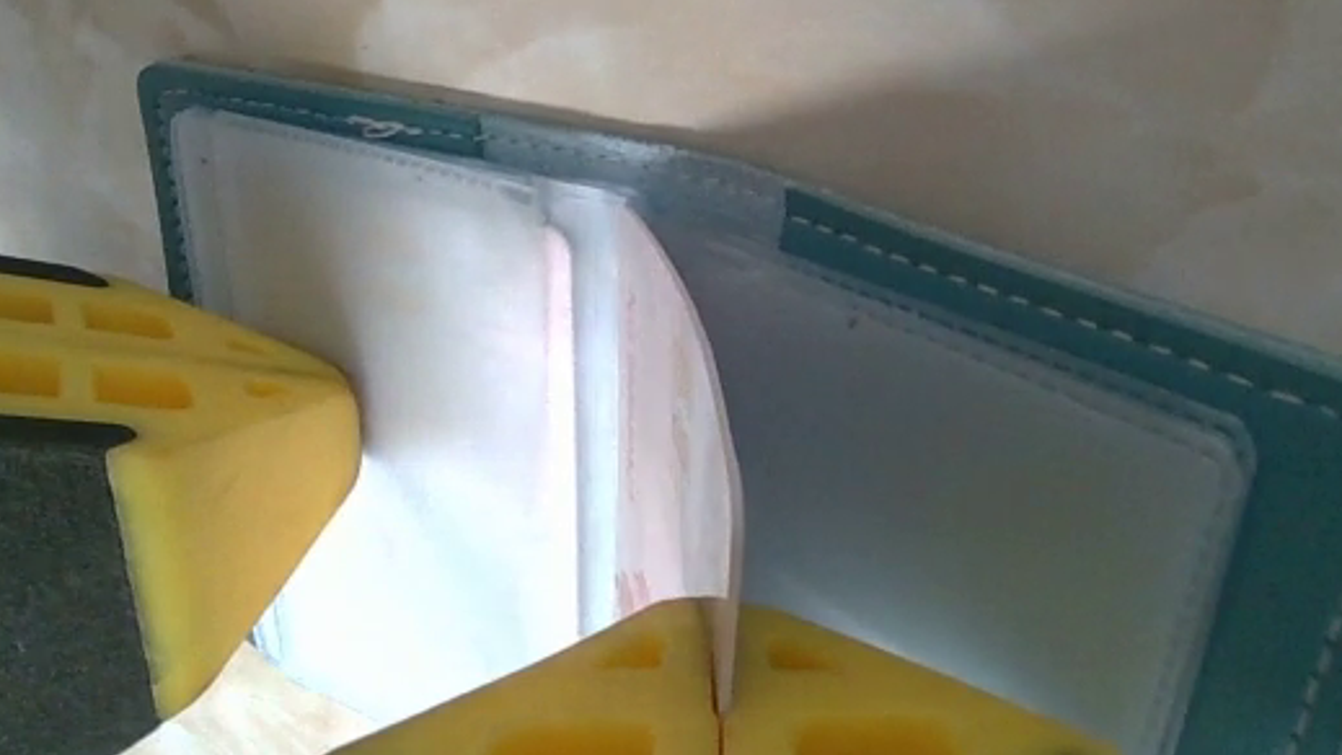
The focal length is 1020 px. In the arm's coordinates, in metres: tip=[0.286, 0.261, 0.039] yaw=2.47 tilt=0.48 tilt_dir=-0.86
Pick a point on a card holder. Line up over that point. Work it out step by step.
Card holder: pixel (1151, 518)
Spot straight below the gripper: (815, 526)
Offset right in the image ≈ 0.033 m
Offset up in the image ≈ 0.011 m
Image right, in the arm's axes = (cos(yaw), sin(yaw)) = (cos(2.47), sin(2.47)) = (-0.783, 0.622)
Image up, in the arm's axes = (-sin(yaw), cos(yaw)) = (-0.622, -0.783)
Move = offset right · image right + offset up · image up = 0.033 · (-0.783, 0.622) + 0.011 · (-0.622, -0.783) = (-0.033, 0.012) m
New position = tip + move = (0.286, 0.261) + (-0.033, 0.012) = (0.253, 0.273) m
Length of the move = √((-0.033)² + 0.012²) = 0.035 m
Already lined up (within 0.02 m)? 0.035 ≥ 0.02, so no
